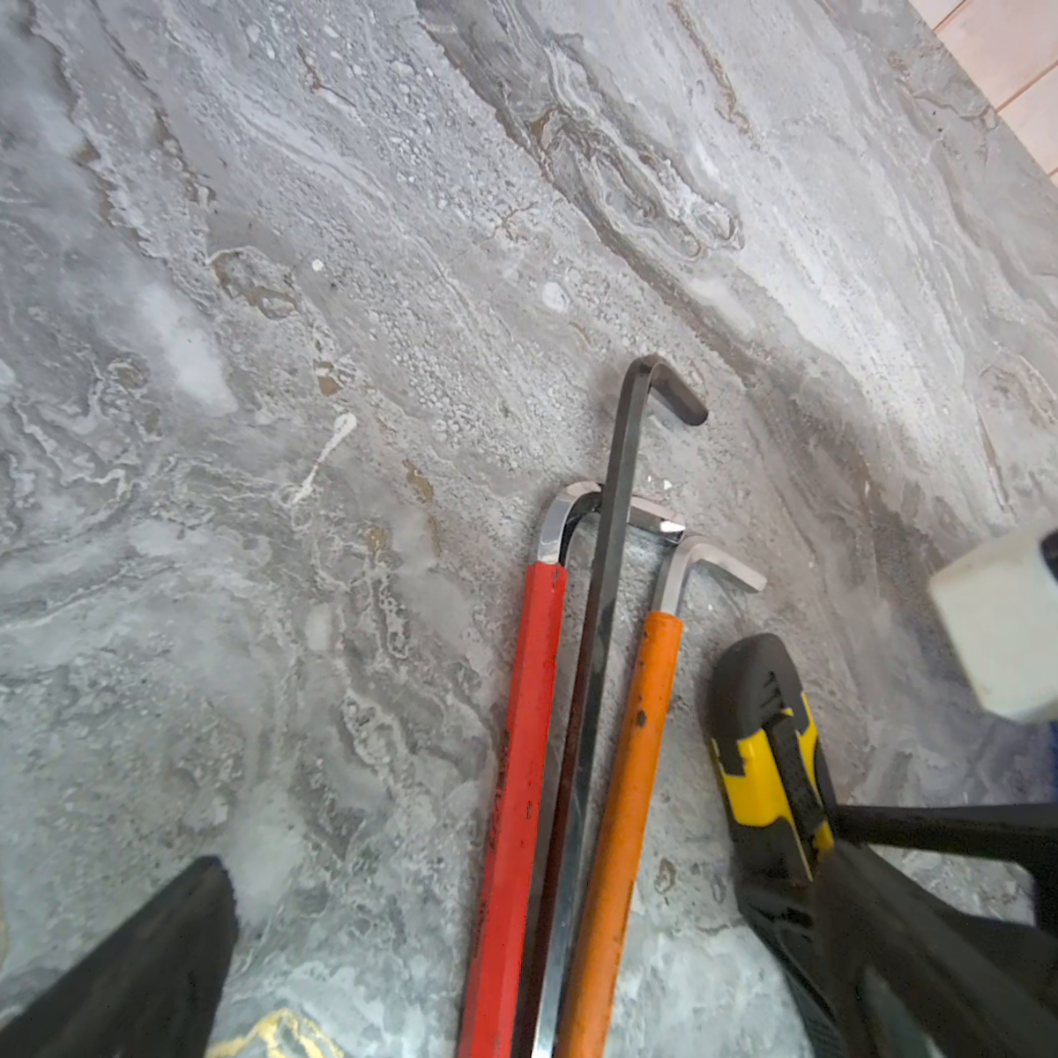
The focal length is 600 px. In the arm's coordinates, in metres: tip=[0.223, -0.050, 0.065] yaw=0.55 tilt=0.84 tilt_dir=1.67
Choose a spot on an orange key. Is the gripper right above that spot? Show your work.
Orange key: pixel (637, 750)
Going straight down, the gripper lands at: (410, 831)
Error right in the picture ≈ 0.062 m
Error up in the picture ≈ 0.016 m
Picture right, in the arm's axes = (cos(yaw), sin(yaw)) = (cos(0.55), sin(0.55)) = (0.853, 0.523)
Picture up, in the arm's axes = (-sin(yaw), cos(yaw)) = (-0.523, 0.853)
Move = error right * picture right + error up * picture up = 0.062 * (0.853, 0.523) + 0.016 * (-0.523, 0.853) = (0.045, 0.046) m
New position = tip + move = (0.223, -0.050) + (0.045, 0.046) = (0.268, -0.004) m
Distance to move = sqrt(0.045^2 + 0.046^2) = 0.064 m
Lined up (within 0.02 m)? 0.064 >= 0.02, so no
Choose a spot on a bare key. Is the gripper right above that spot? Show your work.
Bare key: pixel (607, 512)
Going straight down, the gripper lands at: (410, 831)
Error right in the picture ≈ 0.050 m
Error up in the picture ≈ 0.078 m
Picture right, in the arm's axes = (cos(yaw), sin(yaw)) = (cos(0.55), sin(0.55)) = (0.853, 0.523)
Picture up, in the arm's axes = (-sin(yaw), cos(yaw)) = (-0.523, 0.853)
Move = error right * picture right + error up * picture up = 0.050 * (0.853, 0.523) + 0.078 * (-0.523, 0.853) = (0.002, 0.093) m
New position = tip + move = (0.223, -0.050) + (0.002, 0.093) = (0.225, 0.043) m
Distance to move = sqrt(0.002^2 + 0.093^2) = 0.093 m
Lined up (within 0.02 m)? 0.093 >= 0.02, so no
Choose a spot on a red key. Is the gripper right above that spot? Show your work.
Red key: pixel (517, 733)
Going straight down, the gripper lands at: (410, 831)
Error right in the picture ≈ 0.024 m
Error up in the picture ≈ 0.020 m
Picture right, in the arm's axes = (cos(yaw), sin(yaw)) = (cos(0.55), sin(0.55)) = (0.853, 0.523)
Picture up, in the arm's axes = (-sin(yaw), cos(yaw)) = (-0.523, 0.853)
Move = error right * picture right + error up * picture up = 0.024 * (0.853, 0.523) + 0.020 * (-0.523, 0.853) = (0.010, 0.030) m
New position = tip + move = (0.223, -0.050) + (0.010, 0.030) = (0.233, -0.020) m
Distance to move = sqrt(0.010^2 + 0.030^2) = 0.032 m
Lined up (within 0.02 m)? 0.032 >= 0.02, so no
